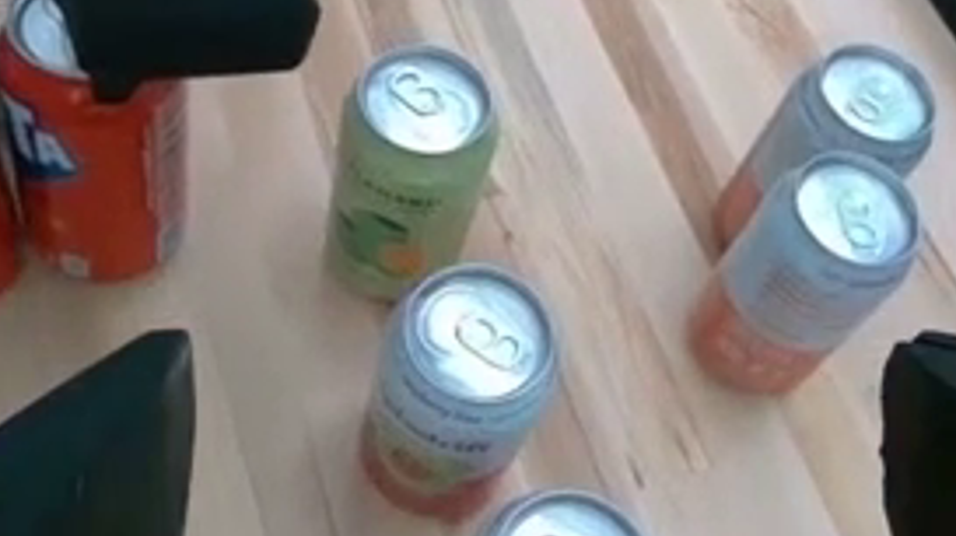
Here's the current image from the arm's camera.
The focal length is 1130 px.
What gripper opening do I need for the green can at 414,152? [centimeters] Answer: 6 centimeters
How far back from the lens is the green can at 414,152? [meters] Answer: 0.45 meters
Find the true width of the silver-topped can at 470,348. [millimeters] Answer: 62 millimeters
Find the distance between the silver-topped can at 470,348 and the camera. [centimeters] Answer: 41 centimeters
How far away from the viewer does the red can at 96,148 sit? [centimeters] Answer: 40 centimeters
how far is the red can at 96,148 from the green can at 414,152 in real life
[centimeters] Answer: 12 centimeters
